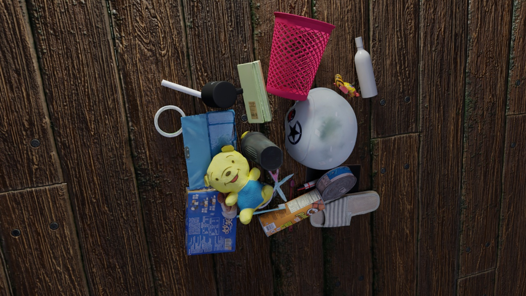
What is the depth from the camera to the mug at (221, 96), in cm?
111.6
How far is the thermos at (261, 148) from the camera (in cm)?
111.8
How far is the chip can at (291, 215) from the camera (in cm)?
125.2
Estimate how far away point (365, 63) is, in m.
1.220
